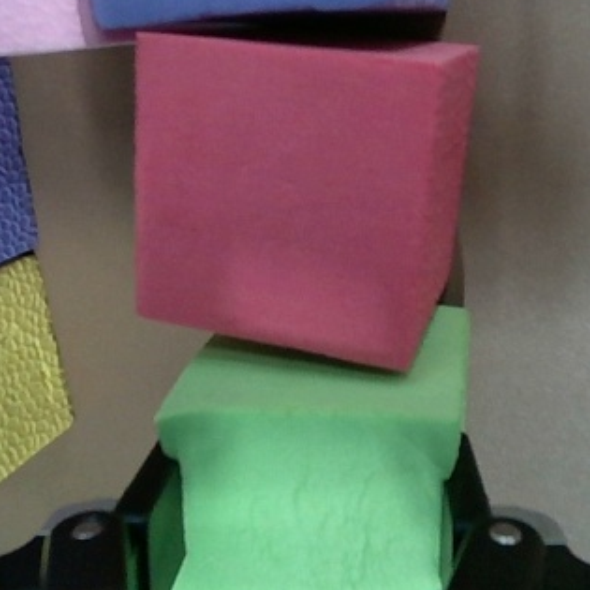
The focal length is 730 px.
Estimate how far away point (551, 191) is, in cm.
18.1
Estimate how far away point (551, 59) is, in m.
0.174
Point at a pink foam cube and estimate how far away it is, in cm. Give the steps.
Location: (300, 171)
Edges: (297, 347), (307, 48)
Size in pixels = √((307 - 297)² + (347 - 48)²) = 299 px
Physical size ≈ 5.8 cm
Distance = focal length · physical size / size in pixels = 730 · 5.8 / 299 = 14.2 cm
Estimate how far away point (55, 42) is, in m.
0.140
